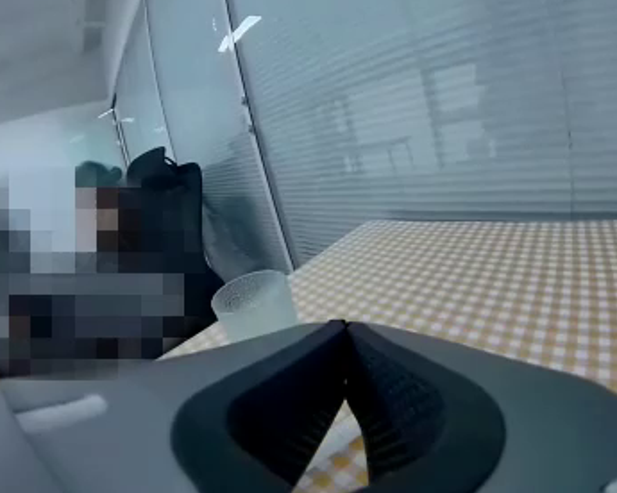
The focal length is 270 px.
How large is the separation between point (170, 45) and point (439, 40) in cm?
155.4

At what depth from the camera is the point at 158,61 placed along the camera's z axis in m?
1.448

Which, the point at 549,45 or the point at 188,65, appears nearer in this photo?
the point at 549,45

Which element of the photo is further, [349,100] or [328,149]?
[328,149]

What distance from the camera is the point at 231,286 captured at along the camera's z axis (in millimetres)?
293

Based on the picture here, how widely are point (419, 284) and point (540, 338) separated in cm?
17.3

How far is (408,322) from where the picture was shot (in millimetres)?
300

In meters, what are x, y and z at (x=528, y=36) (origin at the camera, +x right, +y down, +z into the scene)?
(0.363, -0.338, 0.271)

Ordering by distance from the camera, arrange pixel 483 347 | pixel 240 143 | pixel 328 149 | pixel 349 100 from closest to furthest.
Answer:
pixel 483 347 < pixel 349 100 < pixel 328 149 < pixel 240 143

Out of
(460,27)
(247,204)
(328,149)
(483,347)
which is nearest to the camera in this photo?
(483,347)

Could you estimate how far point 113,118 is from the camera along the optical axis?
12.426 ft

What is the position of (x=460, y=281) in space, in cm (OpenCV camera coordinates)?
(20.1, 5.3, 33.0)

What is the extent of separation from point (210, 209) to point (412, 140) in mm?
1368

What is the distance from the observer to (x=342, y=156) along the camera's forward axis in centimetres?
69.6

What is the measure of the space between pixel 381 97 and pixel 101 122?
5084mm

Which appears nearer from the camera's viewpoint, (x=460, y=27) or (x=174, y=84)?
(x=460, y=27)

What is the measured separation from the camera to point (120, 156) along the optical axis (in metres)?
3.959

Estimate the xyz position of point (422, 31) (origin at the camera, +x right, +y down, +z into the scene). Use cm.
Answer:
(21.9, -42.2, 39.5)

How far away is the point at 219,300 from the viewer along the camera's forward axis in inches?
11.02

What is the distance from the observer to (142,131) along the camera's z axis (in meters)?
2.306

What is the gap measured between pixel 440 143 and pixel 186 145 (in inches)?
58.81

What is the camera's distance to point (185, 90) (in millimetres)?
1269

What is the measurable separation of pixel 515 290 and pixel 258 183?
96.3 centimetres
